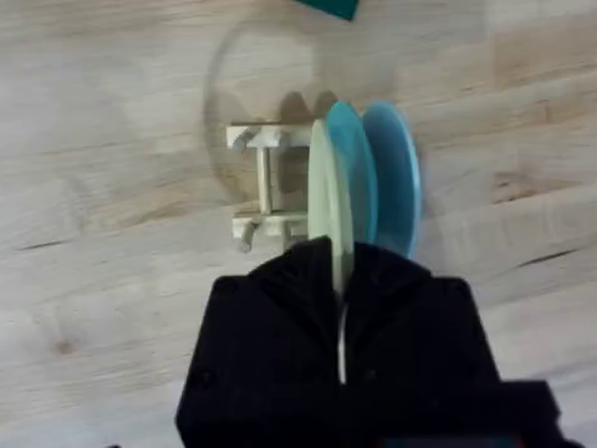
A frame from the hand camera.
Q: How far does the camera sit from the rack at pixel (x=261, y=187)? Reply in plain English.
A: Along the camera's viewing axis, the rack at pixel (x=261, y=187) is 34.6 cm out.
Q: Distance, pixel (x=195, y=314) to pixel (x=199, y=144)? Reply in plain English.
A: The straight-line distance between pixel (x=195, y=314) and pixel (x=199, y=144) is 13.6 cm.
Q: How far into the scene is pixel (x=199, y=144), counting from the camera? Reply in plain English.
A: The depth of pixel (x=199, y=144) is 34.6 cm.
